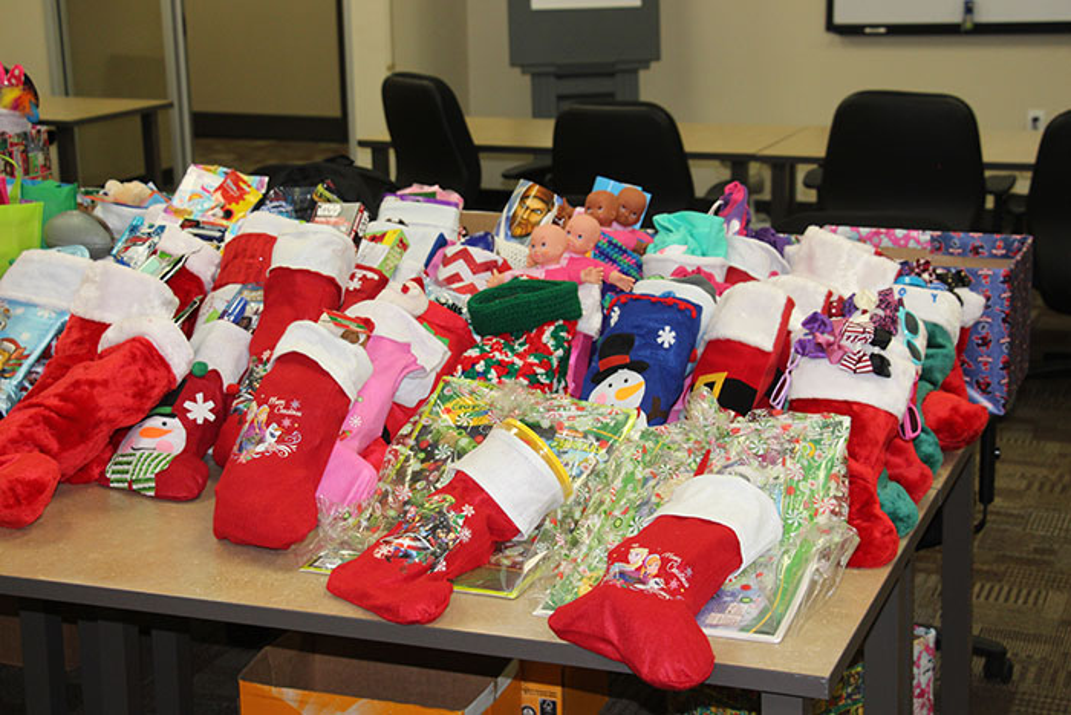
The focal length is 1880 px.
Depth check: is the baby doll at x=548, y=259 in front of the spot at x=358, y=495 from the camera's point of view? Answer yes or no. no
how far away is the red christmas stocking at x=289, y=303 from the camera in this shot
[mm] 2829 mm
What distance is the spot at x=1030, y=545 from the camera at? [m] 4.063 m
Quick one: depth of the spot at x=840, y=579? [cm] 242.4 cm
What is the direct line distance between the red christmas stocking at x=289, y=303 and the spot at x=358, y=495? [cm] 38.1 cm
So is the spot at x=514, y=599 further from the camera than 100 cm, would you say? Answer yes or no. yes
